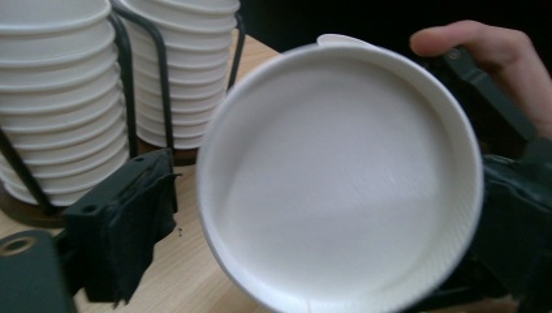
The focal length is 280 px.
For the point at (x=100, y=94) and the point at (x=103, y=163), whose distance to the camera is larger?
Answer: the point at (x=103, y=163)
Need depth of the point at (x=82, y=181) from the camera. No need to be exact.
Answer: 19 cm
What's the z-distance of the point at (x=176, y=41) from the camera? No need to be exact.
Answer: 20 cm
how much further back is the point at (x=155, y=103) compared to the point at (x=483, y=99)
No need to be exact.
Answer: 12 cm
Between the point at (x=52, y=56) and the point at (x=100, y=94), what's the distance? No need to be exact.
Answer: 3 cm
Say the depth of the point at (x=52, y=56). No need to be exact.
Answer: 14 cm
